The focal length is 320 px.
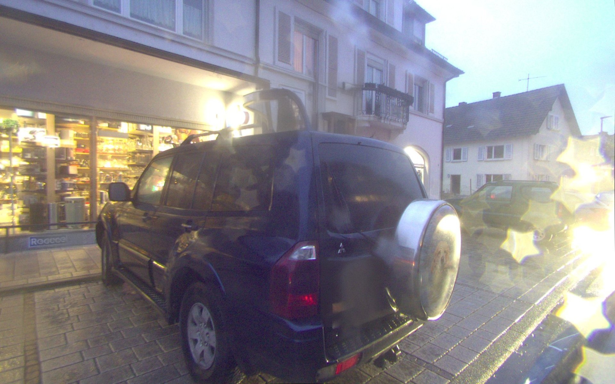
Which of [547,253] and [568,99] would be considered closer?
[547,253]

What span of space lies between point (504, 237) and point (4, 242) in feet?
38.2

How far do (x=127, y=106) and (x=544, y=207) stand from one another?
10590 millimetres

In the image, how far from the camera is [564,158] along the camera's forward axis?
94.0 feet

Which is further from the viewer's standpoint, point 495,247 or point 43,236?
point 495,247

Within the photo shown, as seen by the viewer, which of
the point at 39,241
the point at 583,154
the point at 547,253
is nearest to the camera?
the point at 39,241

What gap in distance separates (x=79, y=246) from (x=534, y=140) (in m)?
30.6

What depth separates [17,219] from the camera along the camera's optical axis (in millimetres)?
5992

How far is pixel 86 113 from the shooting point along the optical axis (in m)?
6.25

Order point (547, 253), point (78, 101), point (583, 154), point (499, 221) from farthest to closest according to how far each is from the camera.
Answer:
point (583, 154)
point (499, 221)
point (547, 253)
point (78, 101)

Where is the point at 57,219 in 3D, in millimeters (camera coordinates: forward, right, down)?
(6100, -4715, 576)

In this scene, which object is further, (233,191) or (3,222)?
(3,222)

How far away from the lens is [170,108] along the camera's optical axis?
7316 mm

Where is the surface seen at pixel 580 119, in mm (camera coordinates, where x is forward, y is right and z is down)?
(28824, 25138, -5993)

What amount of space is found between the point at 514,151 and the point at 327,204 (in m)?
29.7

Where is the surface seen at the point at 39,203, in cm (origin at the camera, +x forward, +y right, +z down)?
(611, -506, 28)

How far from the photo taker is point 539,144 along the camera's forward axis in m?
26.0

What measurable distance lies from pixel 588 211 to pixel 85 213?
1370 centimetres

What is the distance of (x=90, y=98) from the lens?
20.6 ft

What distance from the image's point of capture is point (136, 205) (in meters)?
3.70

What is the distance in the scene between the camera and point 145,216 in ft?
12.1

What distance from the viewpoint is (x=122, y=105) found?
6655 millimetres

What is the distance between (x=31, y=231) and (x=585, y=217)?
14.4m
